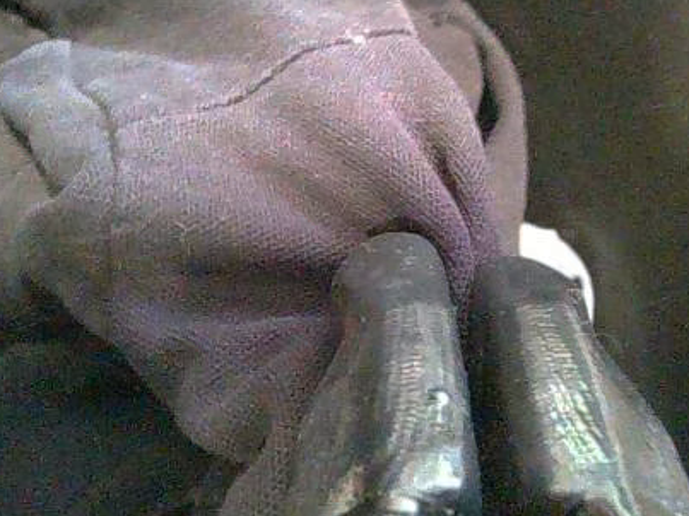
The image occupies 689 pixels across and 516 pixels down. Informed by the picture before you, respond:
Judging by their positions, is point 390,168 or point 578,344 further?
point 390,168

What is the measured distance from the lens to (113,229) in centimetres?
10.1

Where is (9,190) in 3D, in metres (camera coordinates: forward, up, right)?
(0.123, 0.012, -0.058)

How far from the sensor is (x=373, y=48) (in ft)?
0.340

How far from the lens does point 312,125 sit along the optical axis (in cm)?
9.7

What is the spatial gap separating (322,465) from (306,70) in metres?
0.062

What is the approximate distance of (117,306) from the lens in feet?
0.348

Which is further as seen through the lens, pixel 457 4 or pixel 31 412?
pixel 457 4

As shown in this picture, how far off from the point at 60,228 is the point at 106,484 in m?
0.050

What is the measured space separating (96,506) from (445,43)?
13.0 centimetres

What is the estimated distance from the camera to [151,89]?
0.369ft

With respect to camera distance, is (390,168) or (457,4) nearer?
(390,168)

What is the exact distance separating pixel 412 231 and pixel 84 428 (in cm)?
7.5

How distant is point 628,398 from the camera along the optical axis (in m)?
0.061

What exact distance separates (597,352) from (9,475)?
0.372 feet

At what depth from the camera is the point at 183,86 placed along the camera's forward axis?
110 millimetres

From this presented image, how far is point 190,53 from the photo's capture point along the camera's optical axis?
116 millimetres

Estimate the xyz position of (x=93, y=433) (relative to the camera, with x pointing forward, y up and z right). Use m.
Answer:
(0.130, -0.031, -0.045)

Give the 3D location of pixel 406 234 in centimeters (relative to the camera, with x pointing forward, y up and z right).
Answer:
(8.7, 0.3, 0.8)

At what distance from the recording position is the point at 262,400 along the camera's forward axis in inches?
3.90

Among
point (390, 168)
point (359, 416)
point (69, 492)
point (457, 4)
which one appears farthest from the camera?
point (457, 4)

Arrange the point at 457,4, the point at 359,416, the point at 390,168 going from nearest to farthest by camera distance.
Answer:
the point at 359,416 → the point at 390,168 → the point at 457,4
